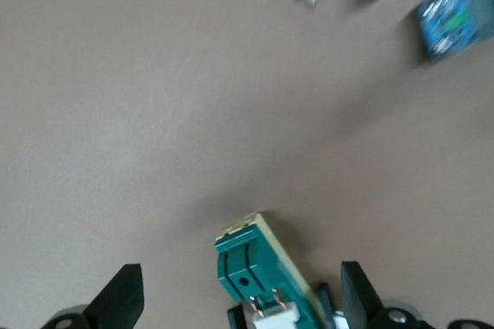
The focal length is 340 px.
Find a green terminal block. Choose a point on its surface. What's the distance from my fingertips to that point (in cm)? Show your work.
Where the fingertips would meet: pixel (242, 268), depth ≈ 16.4 cm
Green terminal block: pixel (259, 275), depth ≈ 26.8 cm
Ahead = object depth − fingertip depth = 26.8 − 16.4 = 10.4 cm
Right of the fingertips ≈ 0.7 cm
Down from the fingertips ≈ 4.3 cm
Distance = √(ahead² + right² + down²) = √(10.4² + 0.7² + 4.3²) = 11.3 cm
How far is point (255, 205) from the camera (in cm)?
29.8
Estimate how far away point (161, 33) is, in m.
0.264
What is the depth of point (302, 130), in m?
0.266
